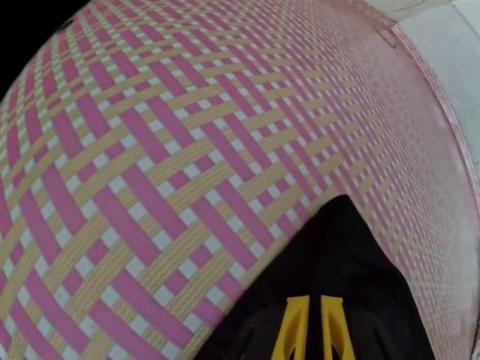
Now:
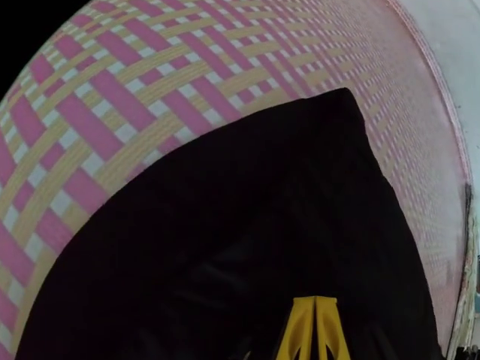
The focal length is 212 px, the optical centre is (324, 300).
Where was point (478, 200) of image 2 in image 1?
out of view
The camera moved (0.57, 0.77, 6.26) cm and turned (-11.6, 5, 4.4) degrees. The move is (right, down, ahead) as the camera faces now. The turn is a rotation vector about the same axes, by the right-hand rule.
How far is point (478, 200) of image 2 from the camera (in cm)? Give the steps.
Same point in image 1: out of view, so can't triangulate
Depth ≈ 138.8 cm
